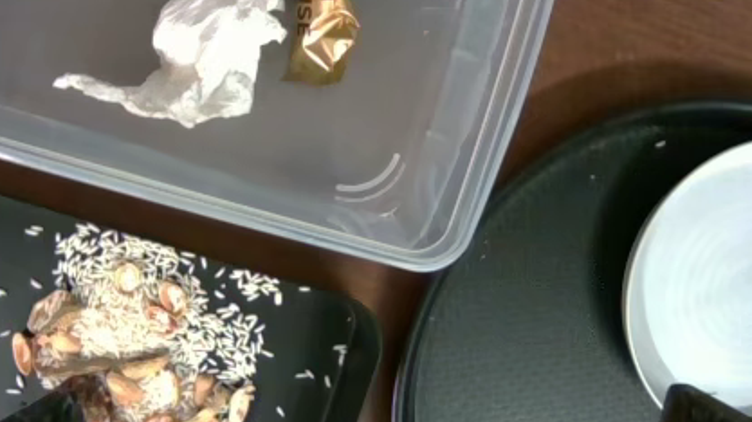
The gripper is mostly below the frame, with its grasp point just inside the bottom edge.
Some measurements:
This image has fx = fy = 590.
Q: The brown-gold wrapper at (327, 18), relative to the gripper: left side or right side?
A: Left, no doubt.
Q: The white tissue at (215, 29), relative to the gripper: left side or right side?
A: Left, no doubt.
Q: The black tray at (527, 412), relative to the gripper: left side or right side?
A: Right, no doubt.
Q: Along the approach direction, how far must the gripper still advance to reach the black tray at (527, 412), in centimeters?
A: Something like 19.2 cm.
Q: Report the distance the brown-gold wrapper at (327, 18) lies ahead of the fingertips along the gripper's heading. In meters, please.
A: Estimated 0.227 m.
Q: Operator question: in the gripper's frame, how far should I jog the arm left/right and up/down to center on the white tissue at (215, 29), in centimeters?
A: The in-plane displacement from the gripper axis to the white tissue at (215, 29) amounts to 7.3 cm left and 3.1 cm up.
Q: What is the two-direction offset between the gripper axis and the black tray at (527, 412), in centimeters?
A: In the gripper's own frame, pointing the fingers straight at the black tray at (527, 412) calls for a shift of 9.0 cm right and 19.0 cm down.
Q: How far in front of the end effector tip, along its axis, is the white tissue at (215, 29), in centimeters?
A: That'd be 19.9 cm.
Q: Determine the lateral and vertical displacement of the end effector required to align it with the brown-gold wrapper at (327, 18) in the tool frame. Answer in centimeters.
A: Move the gripper 2.5 cm left and 3.1 cm up.
